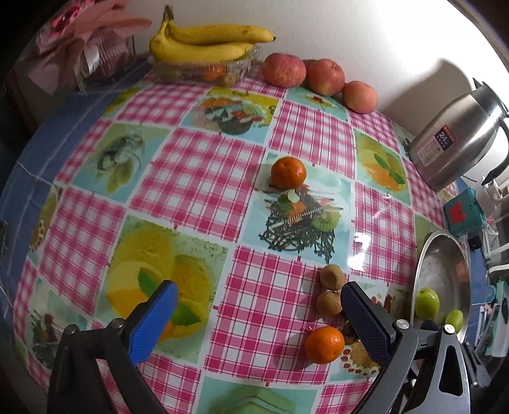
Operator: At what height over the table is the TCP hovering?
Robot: 4.6 cm.
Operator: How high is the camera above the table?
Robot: 17.9 cm.
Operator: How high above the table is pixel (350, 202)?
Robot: 0.0 cm.
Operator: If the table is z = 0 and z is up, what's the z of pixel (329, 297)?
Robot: 2.0 cm.
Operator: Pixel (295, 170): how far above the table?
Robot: 2.8 cm.
